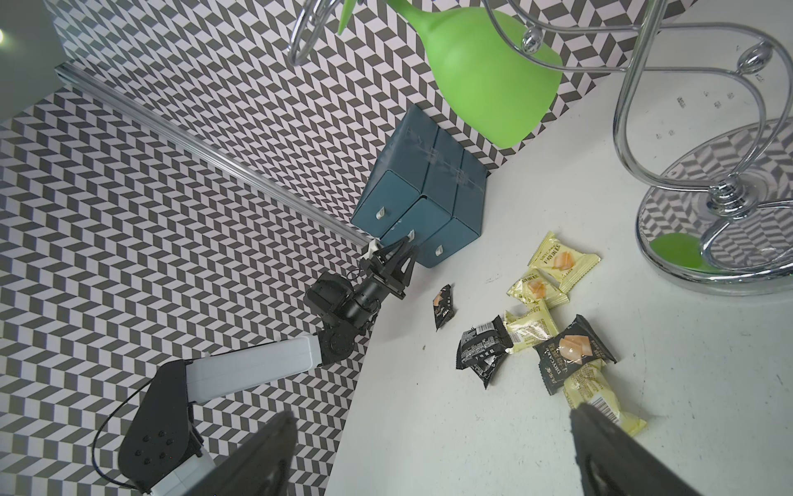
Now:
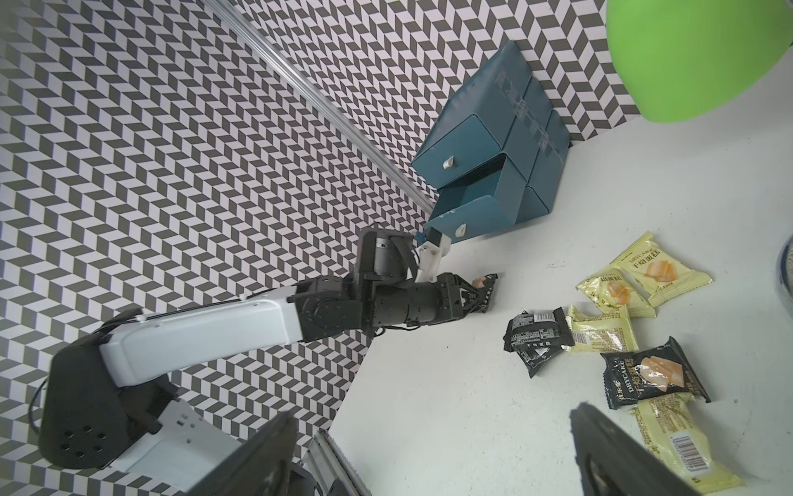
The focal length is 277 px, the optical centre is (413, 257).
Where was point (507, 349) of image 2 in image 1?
[459, 367]
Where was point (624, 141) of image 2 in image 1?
[525, 163]
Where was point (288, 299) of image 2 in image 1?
moved
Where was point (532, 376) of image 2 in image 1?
[487, 386]
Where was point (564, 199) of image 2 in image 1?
[488, 220]
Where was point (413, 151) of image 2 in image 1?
[359, 208]
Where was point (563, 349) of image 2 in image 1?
[507, 352]
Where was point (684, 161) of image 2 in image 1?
[564, 168]
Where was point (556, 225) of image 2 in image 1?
[486, 245]
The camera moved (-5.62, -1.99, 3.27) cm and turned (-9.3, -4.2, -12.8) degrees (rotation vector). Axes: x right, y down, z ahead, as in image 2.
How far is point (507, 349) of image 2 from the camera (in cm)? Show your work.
Same point in image 1: (459, 367)
Lens distortion: small, but non-square pixels can throw off triangulation
Depth ≈ 36.6 cm
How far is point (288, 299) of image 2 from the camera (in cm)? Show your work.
Same point in image 1: it moved, so can't triangulate
Depth ≈ 32.3 cm
